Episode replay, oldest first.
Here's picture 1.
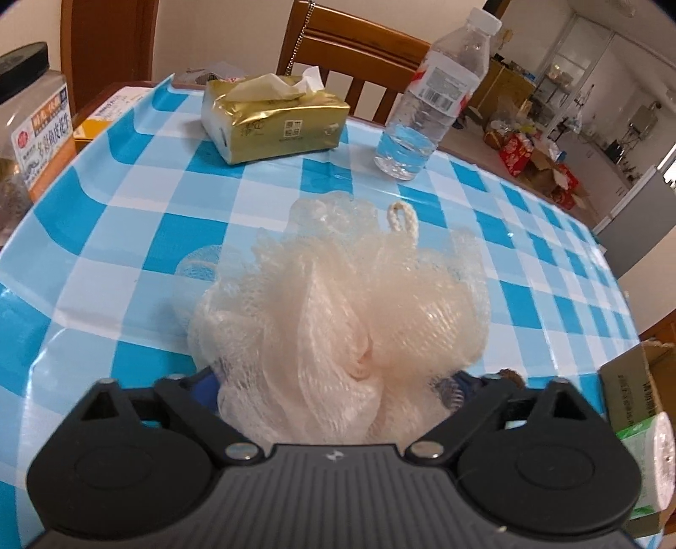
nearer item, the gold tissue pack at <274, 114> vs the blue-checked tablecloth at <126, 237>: The blue-checked tablecloth
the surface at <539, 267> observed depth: 0.367 meters
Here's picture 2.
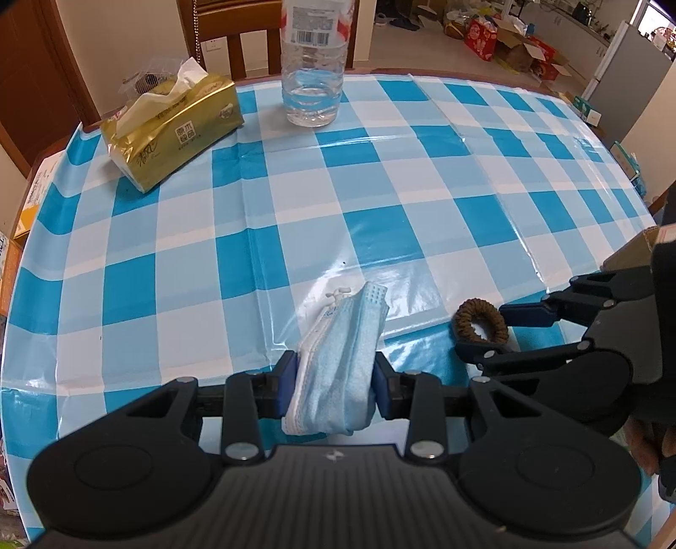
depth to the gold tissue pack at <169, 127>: 0.240 meters
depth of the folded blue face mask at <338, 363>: 0.141 meters
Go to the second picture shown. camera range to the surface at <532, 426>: 0.061 meters
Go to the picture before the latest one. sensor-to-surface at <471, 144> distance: 2.737 meters
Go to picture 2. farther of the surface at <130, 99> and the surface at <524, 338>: The surface at <130, 99>
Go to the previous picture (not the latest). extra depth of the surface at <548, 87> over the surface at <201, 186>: 2.471 meters
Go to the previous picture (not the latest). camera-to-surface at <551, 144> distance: 2.788 meters
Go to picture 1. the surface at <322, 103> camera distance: 0.288 meters
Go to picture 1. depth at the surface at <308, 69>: 0.290 meters
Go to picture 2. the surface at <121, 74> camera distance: 1.222 meters
